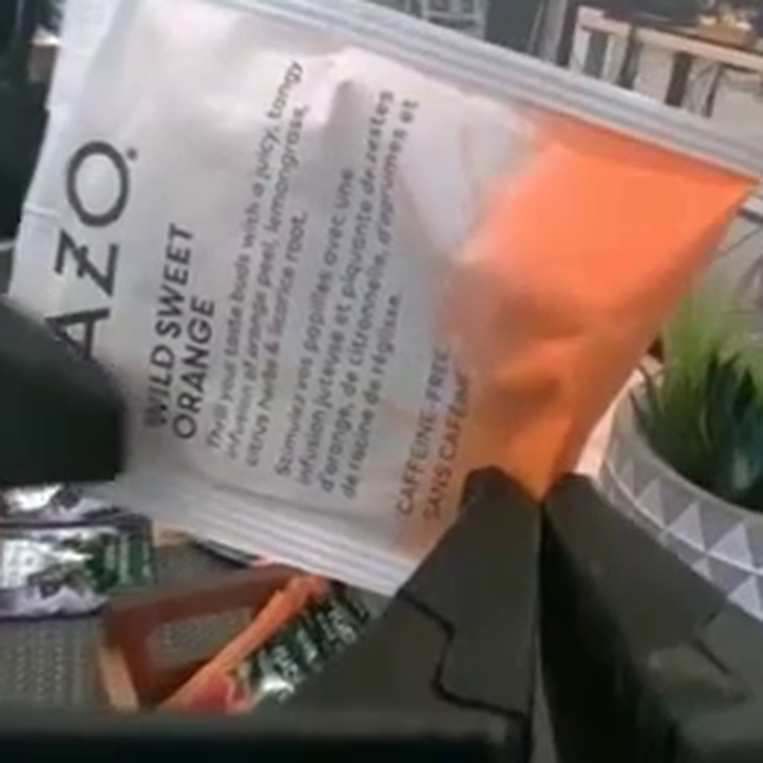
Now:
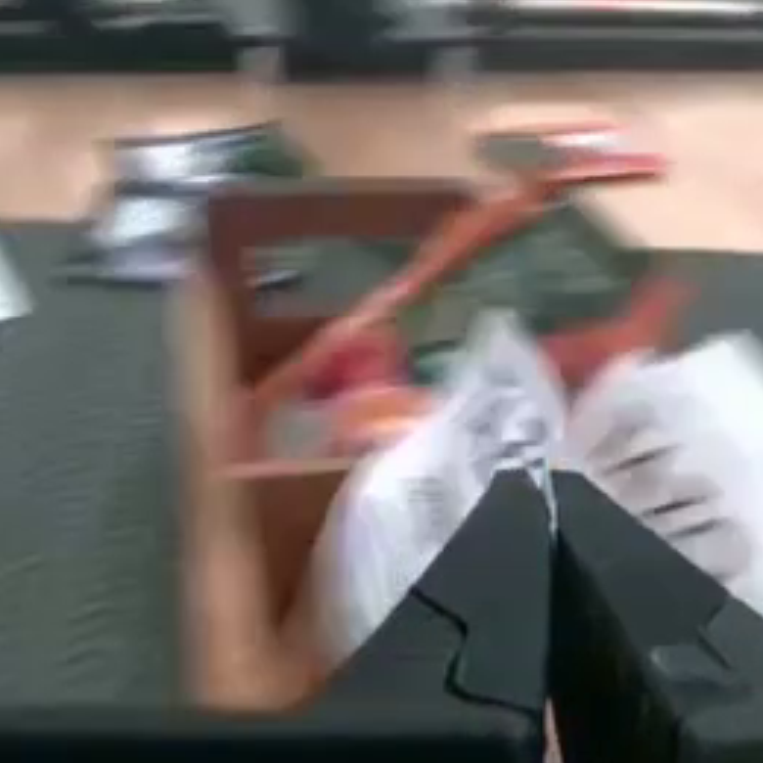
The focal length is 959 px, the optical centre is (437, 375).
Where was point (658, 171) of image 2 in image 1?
hidden
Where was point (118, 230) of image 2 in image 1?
[1, 572]
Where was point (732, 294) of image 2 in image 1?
hidden
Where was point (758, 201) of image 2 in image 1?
hidden
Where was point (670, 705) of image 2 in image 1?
on the gripper
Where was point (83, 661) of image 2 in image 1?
out of view
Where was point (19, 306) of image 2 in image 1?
out of view
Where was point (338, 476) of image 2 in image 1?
out of view
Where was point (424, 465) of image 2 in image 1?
out of view
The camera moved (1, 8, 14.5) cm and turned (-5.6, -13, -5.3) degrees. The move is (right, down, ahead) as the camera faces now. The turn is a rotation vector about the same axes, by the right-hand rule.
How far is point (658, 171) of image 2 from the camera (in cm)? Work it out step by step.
In image 1: hidden, so can't triangulate
Estimated depth ≈ 42.5 cm
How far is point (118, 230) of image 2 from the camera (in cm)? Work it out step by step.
In image 1: (1, 572)
Lens distortion: small
Without the rotation = (1, 572) rotated by (5.6, 13, 5.3) degrees = (236, 437)
Shift in y = 437 - 230 = 207 px
Pixels from centre = 437 - 375 = 62 px
Depth = (focal length · move down - pixels from centre · move ahead) / shift = (959 · 8 - 62 · 14.5) / 207 = (7672 - 899) / 207 = 6773 / 207 = 32.7 cm
